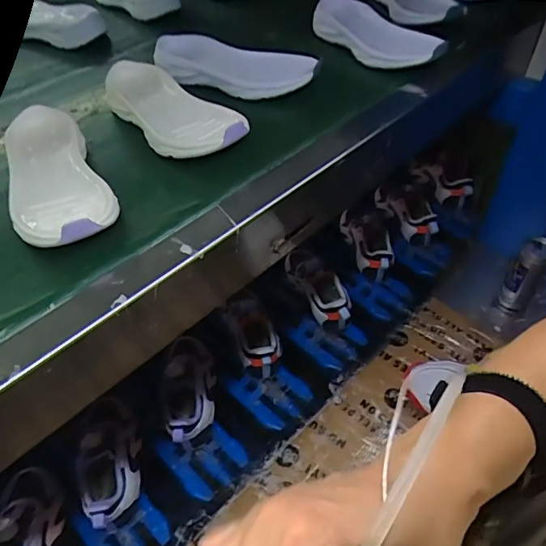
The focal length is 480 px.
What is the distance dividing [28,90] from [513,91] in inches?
21.78

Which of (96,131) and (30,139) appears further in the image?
(96,131)

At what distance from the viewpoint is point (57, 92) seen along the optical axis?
20.95 inches

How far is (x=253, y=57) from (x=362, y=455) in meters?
0.508

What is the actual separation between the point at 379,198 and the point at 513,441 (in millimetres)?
721

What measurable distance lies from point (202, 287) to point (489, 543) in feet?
1.861

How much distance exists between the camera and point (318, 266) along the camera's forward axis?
769 mm

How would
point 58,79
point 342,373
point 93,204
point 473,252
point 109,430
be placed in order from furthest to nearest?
point 473,252, point 342,373, point 109,430, point 58,79, point 93,204

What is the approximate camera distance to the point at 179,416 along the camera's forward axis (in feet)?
2.104

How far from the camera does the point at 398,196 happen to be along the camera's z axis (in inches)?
35.72

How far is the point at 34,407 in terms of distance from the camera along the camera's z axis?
2.271 feet

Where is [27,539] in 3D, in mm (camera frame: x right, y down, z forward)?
(-277, 301, 545)

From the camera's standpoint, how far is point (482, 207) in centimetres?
90.6

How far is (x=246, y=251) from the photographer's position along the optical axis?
0.802m

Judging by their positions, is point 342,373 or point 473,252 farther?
point 473,252

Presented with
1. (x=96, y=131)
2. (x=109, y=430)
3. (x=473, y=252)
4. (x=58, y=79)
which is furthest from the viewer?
(x=473, y=252)

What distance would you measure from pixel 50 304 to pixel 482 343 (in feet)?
2.030

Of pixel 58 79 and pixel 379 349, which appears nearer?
pixel 58 79

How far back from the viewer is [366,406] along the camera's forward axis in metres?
0.683

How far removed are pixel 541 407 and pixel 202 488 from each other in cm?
51.4

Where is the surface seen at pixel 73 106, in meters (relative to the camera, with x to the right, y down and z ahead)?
(-0.213, -0.178, 0.515)

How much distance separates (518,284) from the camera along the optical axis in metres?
0.715

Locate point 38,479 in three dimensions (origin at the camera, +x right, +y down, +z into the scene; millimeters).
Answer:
(-311, 273, 639)
